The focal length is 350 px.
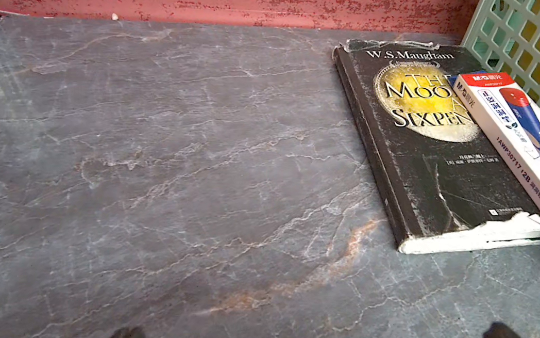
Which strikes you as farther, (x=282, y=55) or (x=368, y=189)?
(x=282, y=55)

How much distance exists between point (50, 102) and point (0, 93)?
0.041 meters

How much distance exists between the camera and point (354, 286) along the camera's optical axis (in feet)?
0.665

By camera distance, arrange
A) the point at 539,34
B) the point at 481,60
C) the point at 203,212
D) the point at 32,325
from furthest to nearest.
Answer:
the point at 481,60
the point at 539,34
the point at 203,212
the point at 32,325

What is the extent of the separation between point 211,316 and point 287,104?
0.584 feet

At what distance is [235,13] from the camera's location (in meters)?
0.427

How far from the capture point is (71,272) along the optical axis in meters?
0.207

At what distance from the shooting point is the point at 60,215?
0.230 meters

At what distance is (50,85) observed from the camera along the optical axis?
0.312m

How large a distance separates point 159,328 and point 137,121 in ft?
0.509

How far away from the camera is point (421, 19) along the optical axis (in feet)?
1.430

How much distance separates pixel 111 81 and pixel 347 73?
211mm

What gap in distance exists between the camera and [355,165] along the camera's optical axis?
0.264 m

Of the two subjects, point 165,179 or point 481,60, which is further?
point 481,60

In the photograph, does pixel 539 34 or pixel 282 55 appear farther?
pixel 282 55

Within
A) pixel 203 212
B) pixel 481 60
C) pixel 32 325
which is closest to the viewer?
pixel 32 325

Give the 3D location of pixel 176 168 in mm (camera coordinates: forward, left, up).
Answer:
(257, 64, 1)

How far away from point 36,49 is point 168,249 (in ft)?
0.830

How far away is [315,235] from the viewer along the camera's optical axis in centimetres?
22.4

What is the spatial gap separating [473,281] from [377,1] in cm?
34.2

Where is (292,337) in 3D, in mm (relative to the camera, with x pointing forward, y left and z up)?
(186, -13, -82)

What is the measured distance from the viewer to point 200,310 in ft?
0.638

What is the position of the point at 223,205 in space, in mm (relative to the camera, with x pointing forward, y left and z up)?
(238, 29, -22)
